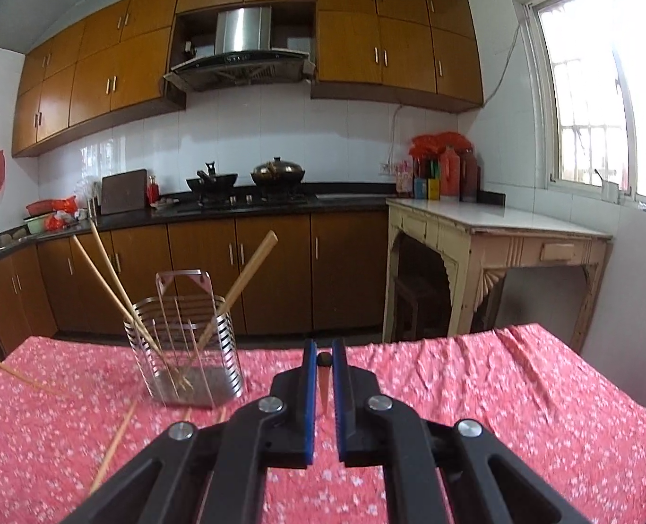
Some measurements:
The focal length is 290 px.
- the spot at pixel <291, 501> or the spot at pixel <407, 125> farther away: the spot at pixel <407, 125>
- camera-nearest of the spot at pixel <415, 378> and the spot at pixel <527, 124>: the spot at pixel <415, 378>
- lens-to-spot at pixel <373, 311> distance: 1630mm
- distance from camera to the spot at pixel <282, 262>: 1477mm
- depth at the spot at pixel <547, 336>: 473mm
